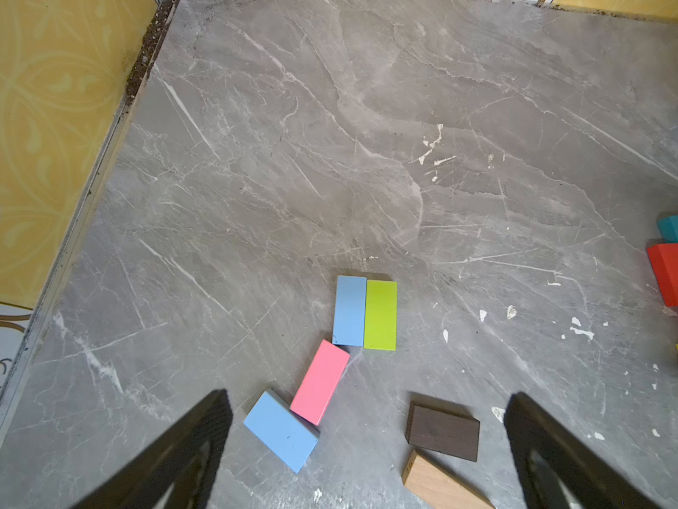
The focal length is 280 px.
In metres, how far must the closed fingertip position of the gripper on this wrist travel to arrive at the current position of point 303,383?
0.17

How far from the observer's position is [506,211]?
305 millimetres

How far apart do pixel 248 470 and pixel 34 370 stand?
215 millimetres

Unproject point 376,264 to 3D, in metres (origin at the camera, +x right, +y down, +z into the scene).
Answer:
(0.040, 0.010, 0.297)

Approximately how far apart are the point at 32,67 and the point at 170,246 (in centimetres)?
21.7

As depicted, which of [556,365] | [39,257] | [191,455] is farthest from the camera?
[39,257]

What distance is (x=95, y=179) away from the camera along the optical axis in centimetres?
36.7

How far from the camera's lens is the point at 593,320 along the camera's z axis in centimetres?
27.1

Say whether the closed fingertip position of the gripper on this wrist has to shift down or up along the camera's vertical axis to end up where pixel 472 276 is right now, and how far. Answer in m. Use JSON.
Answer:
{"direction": "up", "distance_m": 0.026}

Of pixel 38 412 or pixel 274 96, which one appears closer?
pixel 38 412

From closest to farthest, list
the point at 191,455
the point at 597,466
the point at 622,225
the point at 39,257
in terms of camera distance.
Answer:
1. the point at 597,466
2. the point at 191,455
3. the point at 622,225
4. the point at 39,257

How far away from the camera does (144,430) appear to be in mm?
269

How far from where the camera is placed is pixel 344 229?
308 mm

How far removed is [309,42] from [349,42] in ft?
0.18

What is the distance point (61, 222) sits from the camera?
0.35 m

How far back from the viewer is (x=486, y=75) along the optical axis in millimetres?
356

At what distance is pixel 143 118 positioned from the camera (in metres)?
0.35

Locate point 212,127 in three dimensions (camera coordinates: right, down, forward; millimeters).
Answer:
(-149, -143, 349)

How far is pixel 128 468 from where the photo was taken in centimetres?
7.2

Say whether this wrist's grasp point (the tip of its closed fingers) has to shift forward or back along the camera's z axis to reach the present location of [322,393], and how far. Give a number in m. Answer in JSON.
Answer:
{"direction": "forward", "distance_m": 0.157}

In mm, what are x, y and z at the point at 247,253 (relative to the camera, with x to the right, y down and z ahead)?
(-94, -2, 306)

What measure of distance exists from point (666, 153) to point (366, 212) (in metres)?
0.38

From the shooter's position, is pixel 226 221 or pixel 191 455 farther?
pixel 226 221

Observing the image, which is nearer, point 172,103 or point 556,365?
point 556,365

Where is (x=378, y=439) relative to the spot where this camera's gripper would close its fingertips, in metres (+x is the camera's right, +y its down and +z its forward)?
(0.028, 0.106, 0.159)

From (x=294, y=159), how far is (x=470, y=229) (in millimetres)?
214

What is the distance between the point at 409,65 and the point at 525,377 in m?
0.37
